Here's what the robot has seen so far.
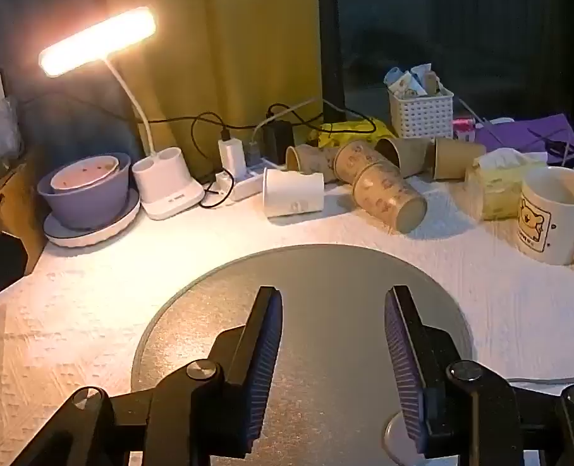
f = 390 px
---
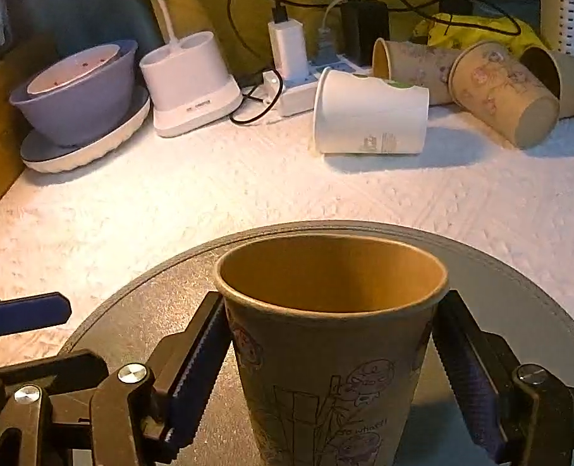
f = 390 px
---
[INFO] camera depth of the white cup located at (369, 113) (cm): 26.5
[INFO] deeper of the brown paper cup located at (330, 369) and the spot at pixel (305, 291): spot at pixel (305, 291)
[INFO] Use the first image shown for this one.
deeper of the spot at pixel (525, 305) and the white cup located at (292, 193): white cup located at (292, 193)
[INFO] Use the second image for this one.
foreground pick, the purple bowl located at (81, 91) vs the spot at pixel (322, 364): spot at pixel (322, 364)
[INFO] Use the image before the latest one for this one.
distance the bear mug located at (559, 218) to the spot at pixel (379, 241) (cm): 21.8
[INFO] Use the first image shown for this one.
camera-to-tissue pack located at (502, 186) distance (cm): 43.9
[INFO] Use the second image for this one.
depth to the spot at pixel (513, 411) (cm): 6.6
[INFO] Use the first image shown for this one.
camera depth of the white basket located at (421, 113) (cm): 60.0
